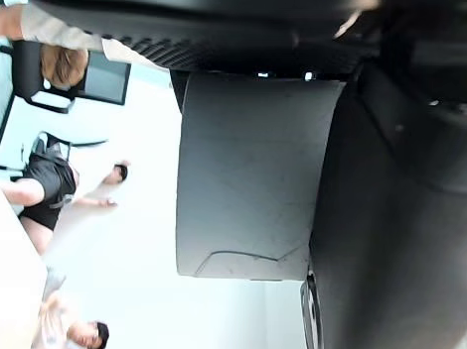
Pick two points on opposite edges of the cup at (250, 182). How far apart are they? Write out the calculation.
Actual size ≈ 5.7 cm
Opposite edges: (245, 277), (257, 77)
Size in pixels = √((257 - 245)² + (277 - 77)²) = 200 px
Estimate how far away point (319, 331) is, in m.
0.069
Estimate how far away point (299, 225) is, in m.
0.078
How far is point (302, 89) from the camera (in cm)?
8.0
